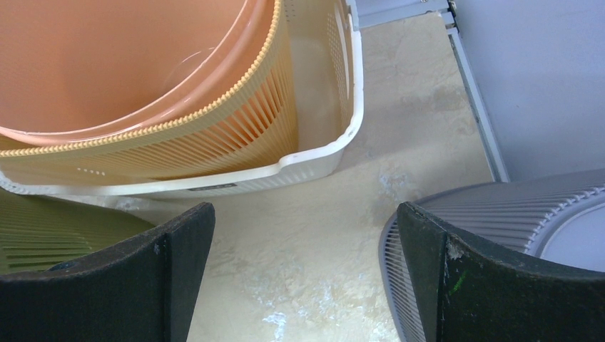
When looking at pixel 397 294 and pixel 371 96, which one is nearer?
pixel 397 294

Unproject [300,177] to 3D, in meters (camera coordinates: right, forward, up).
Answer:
(-0.010, 0.406, -0.003)

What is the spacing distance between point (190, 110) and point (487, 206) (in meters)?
0.20

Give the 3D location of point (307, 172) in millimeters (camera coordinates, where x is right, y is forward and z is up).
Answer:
(0, 371, 3)

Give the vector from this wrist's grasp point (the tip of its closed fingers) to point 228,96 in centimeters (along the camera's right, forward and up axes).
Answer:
(-4.1, 1.6, 5.8)

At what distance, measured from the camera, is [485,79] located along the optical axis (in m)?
0.49

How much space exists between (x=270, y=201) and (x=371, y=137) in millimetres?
180

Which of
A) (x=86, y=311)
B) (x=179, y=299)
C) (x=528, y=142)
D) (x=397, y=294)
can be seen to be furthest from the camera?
(x=528, y=142)

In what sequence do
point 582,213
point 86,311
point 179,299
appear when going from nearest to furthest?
1. point 86,311
2. point 179,299
3. point 582,213

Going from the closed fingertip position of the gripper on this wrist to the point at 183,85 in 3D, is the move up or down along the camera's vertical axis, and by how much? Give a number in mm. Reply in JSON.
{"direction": "up", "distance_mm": 66}

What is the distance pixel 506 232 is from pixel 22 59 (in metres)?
0.39

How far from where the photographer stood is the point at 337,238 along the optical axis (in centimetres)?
44.8

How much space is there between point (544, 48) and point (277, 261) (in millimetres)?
443

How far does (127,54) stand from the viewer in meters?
0.38

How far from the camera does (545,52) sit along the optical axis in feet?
1.22

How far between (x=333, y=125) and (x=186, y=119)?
1.061ft

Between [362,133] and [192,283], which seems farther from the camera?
[362,133]

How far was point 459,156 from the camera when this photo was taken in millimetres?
455

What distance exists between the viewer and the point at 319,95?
1.577 ft

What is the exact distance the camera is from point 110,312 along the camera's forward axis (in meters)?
0.07

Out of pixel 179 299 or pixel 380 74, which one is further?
pixel 380 74

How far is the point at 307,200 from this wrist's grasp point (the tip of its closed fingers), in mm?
312

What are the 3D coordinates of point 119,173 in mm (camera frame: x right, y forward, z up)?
(-172, 279, 2)

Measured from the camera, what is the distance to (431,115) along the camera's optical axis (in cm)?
46.8

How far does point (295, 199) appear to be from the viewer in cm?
46.2

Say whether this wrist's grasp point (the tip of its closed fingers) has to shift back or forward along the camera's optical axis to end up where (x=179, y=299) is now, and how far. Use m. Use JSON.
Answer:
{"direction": "back", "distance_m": 0.041}

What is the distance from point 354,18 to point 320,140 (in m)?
0.20
